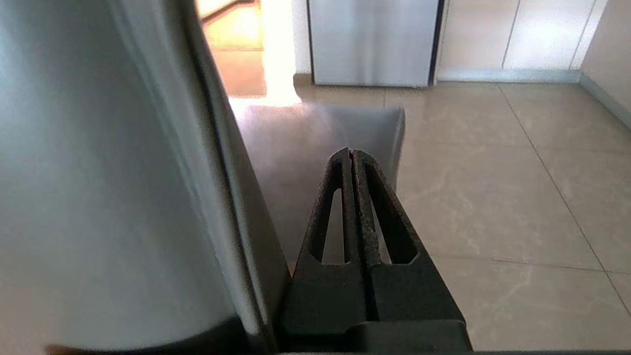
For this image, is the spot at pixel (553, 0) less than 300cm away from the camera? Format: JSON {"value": true}
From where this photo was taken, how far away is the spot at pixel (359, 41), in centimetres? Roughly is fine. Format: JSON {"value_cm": 173}
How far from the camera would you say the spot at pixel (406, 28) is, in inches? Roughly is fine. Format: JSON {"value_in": 65}
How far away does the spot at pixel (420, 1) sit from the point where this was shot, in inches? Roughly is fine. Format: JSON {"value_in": 61}
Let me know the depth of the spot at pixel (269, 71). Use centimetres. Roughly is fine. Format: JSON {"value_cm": 207}
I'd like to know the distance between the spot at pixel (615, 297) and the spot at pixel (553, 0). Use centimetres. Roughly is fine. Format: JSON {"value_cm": 133}
